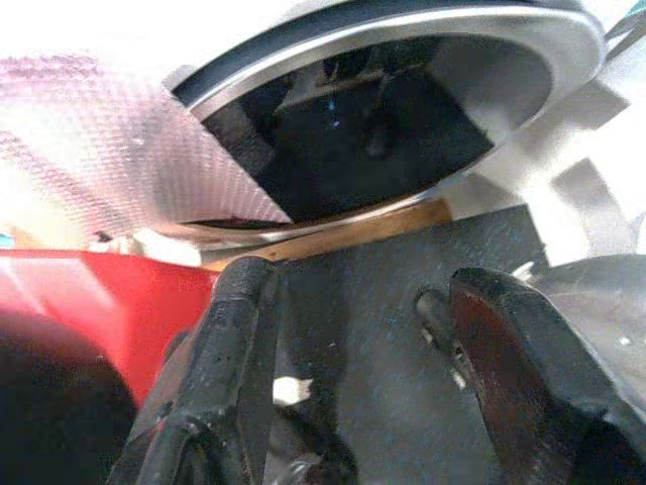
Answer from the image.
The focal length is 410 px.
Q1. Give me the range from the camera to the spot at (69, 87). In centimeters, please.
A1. 23.9 cm

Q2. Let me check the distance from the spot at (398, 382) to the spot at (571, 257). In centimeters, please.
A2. 36.4 cm

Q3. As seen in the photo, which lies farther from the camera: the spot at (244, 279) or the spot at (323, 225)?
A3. the spot at (323, 225)

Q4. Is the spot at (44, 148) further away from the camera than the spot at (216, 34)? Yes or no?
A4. yes

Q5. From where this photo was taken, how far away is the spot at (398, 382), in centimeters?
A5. 68.8 cm

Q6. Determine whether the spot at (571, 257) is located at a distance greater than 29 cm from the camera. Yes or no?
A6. yes

